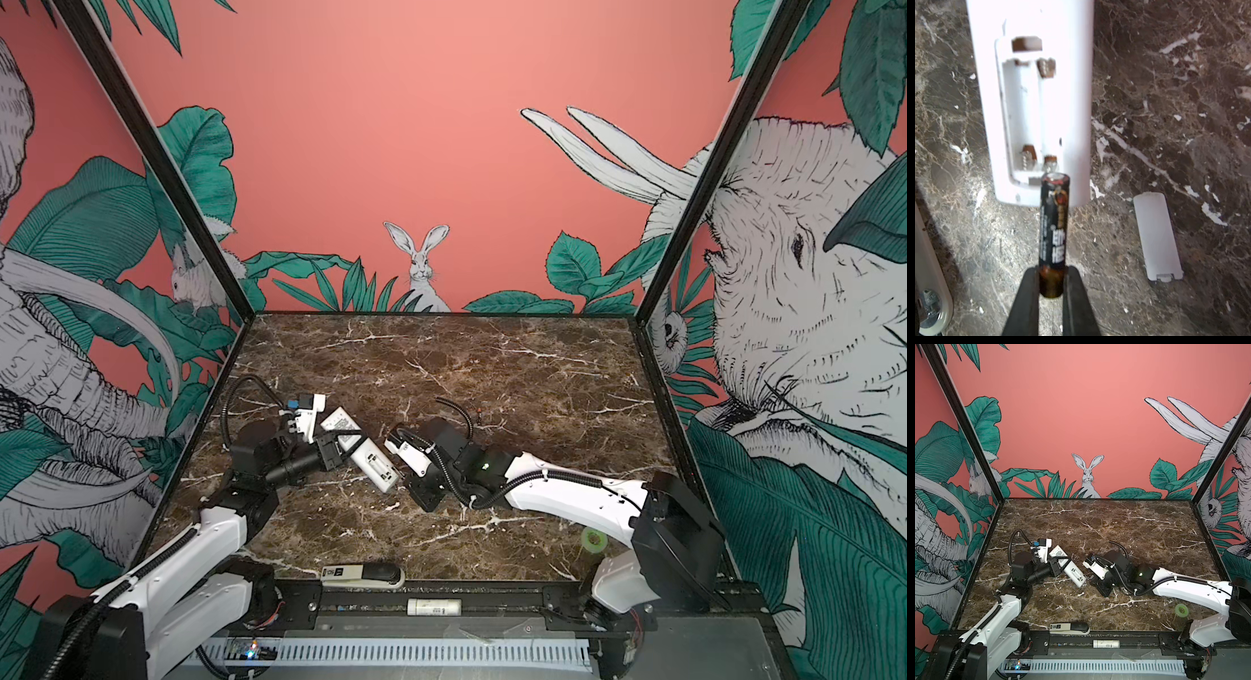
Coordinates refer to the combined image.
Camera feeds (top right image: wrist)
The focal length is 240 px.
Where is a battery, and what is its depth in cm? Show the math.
Location: (1052, 232)
Edges: (1051, 298), (1055, 171)
Apparent span = √((1055 − 1051)² + (298 − 171)²) = 127 px
Actual span ≈ 4.3 cm
Depth = focal length × actual span ÷ apparent span = 240 × 4.3 ÷ 127 = 8.1 cm
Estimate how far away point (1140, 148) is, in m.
0.214
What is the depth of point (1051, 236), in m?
0.085
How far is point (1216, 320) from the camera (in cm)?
17.6
